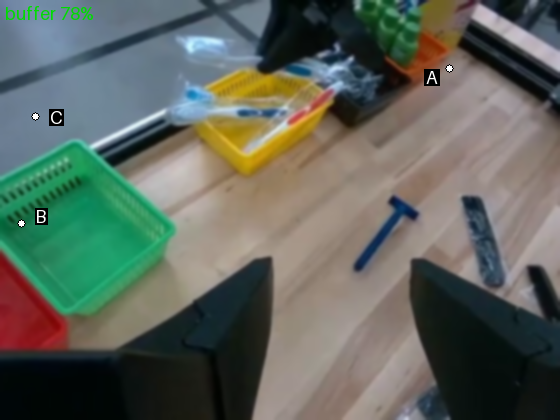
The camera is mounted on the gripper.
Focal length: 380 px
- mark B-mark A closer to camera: Mark B.
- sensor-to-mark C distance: 1.557m.
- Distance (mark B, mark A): 0.662m.
